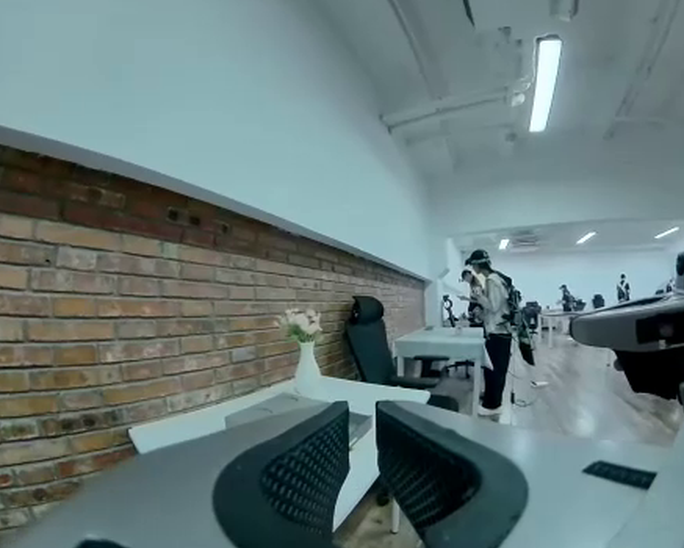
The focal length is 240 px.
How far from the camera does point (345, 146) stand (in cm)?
133.3

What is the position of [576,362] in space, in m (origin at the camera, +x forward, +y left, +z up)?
(2.551, -3.672, -1.355)

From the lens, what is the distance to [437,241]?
318.6 cm

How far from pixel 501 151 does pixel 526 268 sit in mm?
3008

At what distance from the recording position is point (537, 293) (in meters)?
4.189

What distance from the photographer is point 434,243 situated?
3.210 m

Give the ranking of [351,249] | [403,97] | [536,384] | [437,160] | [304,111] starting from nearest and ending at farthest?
[304,111], [351,249], [403,97], [536,384], [437,160]

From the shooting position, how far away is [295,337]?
0.835m

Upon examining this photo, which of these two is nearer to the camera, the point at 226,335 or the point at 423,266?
the point at 226,335

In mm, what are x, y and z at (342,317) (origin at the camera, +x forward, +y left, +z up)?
(1395, 1, -257)

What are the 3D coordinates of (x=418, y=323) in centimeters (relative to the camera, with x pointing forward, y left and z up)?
(282.6, -96.0, -61.8)

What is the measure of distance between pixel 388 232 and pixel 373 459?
5.198 ft

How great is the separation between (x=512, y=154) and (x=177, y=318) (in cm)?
398.6

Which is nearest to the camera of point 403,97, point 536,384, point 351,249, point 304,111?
point 304,111

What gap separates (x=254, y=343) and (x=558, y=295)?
586.4 cm

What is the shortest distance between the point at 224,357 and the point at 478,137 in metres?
3.357

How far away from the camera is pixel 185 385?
0.621m

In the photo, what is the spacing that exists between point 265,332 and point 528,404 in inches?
101.45

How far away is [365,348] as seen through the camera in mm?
1311

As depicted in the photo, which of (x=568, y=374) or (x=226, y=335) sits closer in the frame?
(x=226, y=335)

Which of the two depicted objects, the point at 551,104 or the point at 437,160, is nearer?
the point at 551,104

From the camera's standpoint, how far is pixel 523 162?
261.2 centimetres

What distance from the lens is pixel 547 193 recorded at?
8.014ft
